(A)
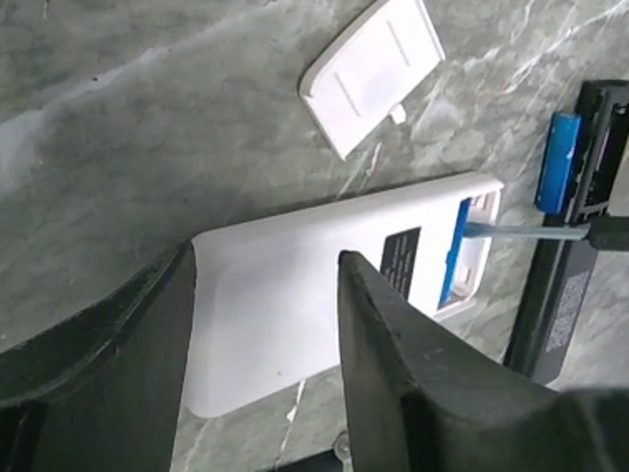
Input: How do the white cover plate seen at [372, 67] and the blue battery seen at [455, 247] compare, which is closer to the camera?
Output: Depth-wise, of the white cover plate seen at [372, 67] and the blue battery seen at [455, 247], the nearer is the white cover plate.
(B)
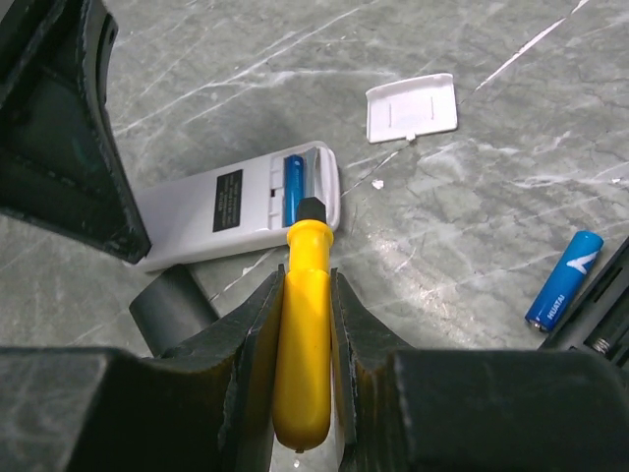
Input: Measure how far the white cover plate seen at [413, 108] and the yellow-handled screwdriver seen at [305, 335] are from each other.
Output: Between the white cover plate seen at [413, 108] and the yellow-handled screwdriver seen at [305, 335], the distance is 15.3 cm.
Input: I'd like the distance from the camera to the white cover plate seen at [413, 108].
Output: The z-distance from the camera to the white cover plate seen at [413, 108] is 21.7 cm.
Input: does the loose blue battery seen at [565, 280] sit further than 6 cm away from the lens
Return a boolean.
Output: true
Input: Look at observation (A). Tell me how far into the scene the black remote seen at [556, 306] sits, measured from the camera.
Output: Seen from the camera, the black remote seen at [556, 306] lies at a depth of 30.6 cm.
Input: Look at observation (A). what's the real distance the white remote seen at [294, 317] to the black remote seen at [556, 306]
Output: A string stretched from the white remote seen at [294, 317] to the black remote seen at [556, 306] would measure 16.3 cm.
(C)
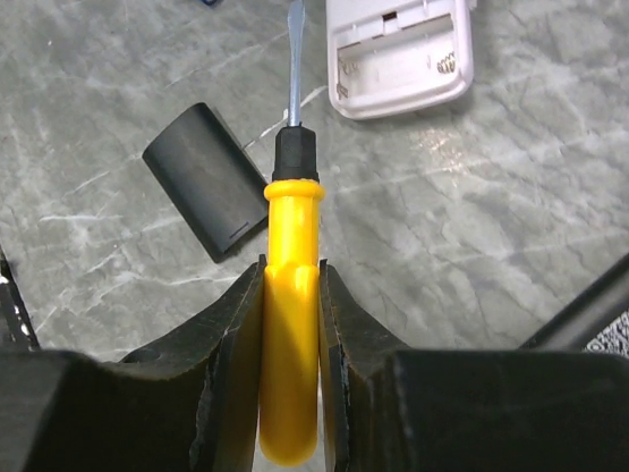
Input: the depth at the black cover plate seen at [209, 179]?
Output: Seen from the camera, the black cover plate seen at [209, 179] lies at a depth of 19.2 cm.
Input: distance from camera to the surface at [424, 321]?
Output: The depth of the surface at [424, 321] is 17.0 cm.
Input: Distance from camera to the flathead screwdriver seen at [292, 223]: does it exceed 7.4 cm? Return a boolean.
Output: true
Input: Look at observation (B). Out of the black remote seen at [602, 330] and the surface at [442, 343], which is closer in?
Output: Between the black remote seen at [602, 330] and the surface at [442, 343], the one that comes first in depth is the black remote seen at [602, 330].
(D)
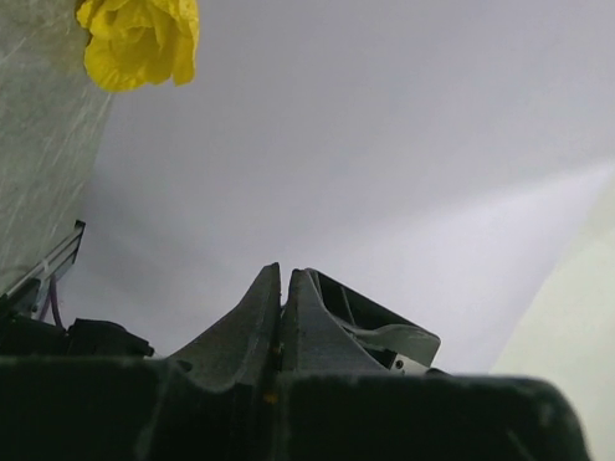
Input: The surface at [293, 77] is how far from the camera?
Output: The camera's distance to the surface at [293, 77] comes out to 75.1 cm.
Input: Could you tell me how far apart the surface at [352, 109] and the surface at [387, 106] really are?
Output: A string stretched from the surface at [352, 109] to the surface at [387, 106] would measure 5.8 cm.
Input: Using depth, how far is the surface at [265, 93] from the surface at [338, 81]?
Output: A straight line from the surface at [265, 93] to the surface at [338, 81] would be 11.8 cm long.
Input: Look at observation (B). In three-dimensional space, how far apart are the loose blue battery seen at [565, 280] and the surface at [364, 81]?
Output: In the real scene, the loose blue battery seen at [565, 280] and the surface at [364, 81] are separated by 16.2 cm, point to point.
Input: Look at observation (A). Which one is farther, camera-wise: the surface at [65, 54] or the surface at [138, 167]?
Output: Of the surface at [65, 54] and the surface at [138, 167], the camera is farther from the surface at [138, 167].
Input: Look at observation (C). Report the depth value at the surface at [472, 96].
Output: The camera sees the surface at [472, 96] at a depth of 17.0 cm.
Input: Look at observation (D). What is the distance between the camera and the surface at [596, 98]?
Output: The surface at [596, 98] appears at a camera distance of 80.6 cm.
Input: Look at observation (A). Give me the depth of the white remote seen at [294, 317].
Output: The picture puts the white remote seen at [294, 317] at a depth of 19.3 cm.
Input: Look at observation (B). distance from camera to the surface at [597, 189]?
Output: The distance between the lens and the surface at [597, 189] is 16.6 cm.
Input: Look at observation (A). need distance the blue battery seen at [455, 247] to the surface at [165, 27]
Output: distance from the blue battery seen at [455, 247] to the surface at [165, 27] is roughly 13.1 cm
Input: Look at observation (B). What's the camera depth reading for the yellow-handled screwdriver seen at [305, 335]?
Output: Along the camera's viewing axis, the yellow-handled screwdriver seen at [305, 335] is 11.9 cm out.
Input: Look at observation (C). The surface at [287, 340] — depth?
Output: Seen from the camera, the surface at [287, 340] lies at a depth of 12.3 cm.
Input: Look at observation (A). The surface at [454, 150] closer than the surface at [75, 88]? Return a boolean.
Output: false
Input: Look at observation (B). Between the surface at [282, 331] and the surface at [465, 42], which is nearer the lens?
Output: Comparing how far the surface at [465, 42] and the surface at [282, 331] are from the camera, the nearer is the surface at [282, 331].
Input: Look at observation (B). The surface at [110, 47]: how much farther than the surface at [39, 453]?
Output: Along the optical axis, the surface at [110, 47] lies beyond the surface at [39, 453] by 16.1 cm.
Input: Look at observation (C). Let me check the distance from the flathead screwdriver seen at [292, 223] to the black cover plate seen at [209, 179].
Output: The vector from the flathead screwdriver seen at [292, 223] to the black cover plate seen at [209, 179] has a length of 7.8 cm.
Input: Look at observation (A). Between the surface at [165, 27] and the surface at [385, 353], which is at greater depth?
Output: Of the surface at [165, 27] and the surface at [385, 353], the camera is farther from the surface at [165, 27].
